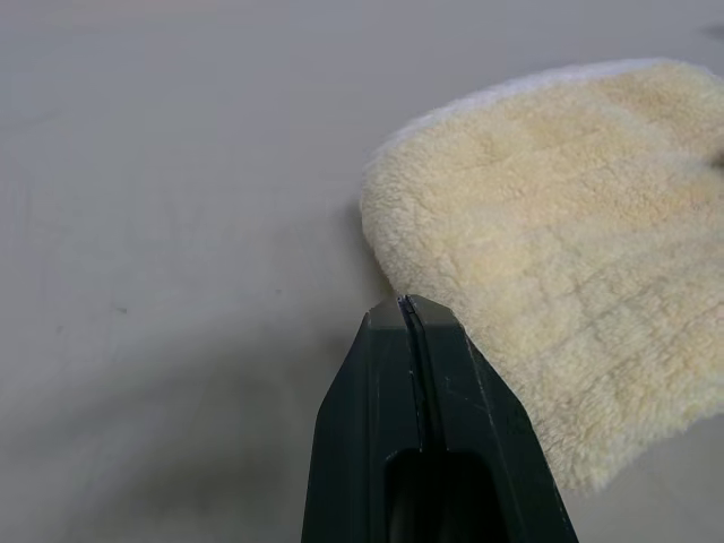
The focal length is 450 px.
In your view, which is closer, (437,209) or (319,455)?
(319,455)

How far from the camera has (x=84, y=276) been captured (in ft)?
0.543

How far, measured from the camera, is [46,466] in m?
0.115

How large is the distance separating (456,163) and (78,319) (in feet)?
0.443

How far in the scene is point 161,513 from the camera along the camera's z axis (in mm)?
107

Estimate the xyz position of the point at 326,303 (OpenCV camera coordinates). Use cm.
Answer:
(-1.2, 1.0, 15.3)

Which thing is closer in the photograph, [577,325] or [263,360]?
[577,325]

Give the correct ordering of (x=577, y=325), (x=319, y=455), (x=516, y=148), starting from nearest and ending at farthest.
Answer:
1. (x=319, y=455)
2. (x=577, y=325)
3. (x=516, y=148)

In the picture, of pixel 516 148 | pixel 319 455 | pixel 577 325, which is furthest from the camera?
pixel 516 148

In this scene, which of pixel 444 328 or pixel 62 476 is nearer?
pixel 444 328

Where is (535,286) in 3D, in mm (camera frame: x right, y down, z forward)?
(43, 3, 110)

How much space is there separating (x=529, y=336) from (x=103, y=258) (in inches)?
6.22

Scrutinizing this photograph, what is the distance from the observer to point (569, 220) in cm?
12.6

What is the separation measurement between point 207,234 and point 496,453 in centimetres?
15.5

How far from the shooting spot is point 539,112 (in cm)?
14.1

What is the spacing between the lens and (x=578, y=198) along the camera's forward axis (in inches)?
5.15

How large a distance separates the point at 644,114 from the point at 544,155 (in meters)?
0.053

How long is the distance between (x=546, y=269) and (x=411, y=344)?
0.058 metres

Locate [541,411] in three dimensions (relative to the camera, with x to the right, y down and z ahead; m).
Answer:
(0.036, 0.028, 0.090)

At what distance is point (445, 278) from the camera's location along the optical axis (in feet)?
0.360

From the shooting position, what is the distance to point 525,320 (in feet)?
0.337

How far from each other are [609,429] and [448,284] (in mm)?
45

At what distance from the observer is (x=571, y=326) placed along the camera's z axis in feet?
0.336
